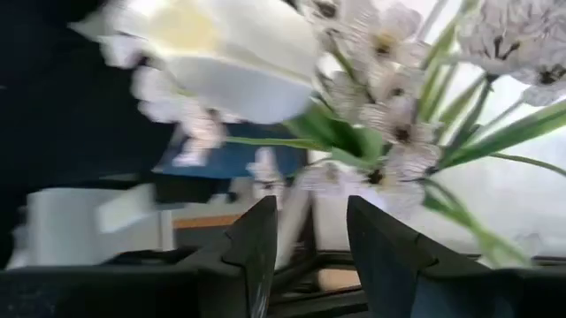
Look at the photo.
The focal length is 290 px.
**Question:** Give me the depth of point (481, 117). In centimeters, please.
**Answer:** 30.1 cm

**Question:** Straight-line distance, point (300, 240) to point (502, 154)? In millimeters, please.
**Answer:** 239 mm

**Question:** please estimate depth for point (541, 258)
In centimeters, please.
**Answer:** 26.4 cm

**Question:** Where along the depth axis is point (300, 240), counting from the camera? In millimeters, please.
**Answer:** 355 mm

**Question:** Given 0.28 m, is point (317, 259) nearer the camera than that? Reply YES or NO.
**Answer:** NO

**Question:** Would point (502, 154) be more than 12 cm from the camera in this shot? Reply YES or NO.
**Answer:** YES

